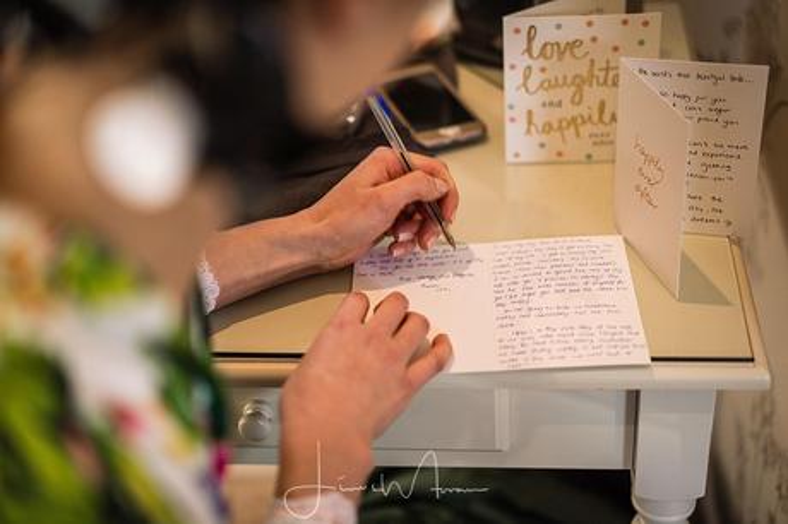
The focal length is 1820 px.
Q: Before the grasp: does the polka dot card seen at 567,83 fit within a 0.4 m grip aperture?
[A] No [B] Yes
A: B
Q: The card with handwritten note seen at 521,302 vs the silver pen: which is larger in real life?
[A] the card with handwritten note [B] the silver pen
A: A
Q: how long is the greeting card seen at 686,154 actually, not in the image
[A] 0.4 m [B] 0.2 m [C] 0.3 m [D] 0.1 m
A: B
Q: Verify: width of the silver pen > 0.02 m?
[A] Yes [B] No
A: B
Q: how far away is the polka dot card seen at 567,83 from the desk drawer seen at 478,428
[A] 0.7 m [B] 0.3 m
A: B
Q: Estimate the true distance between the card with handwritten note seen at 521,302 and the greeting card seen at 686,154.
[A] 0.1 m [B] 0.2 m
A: B
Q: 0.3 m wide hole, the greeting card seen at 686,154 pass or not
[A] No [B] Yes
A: B
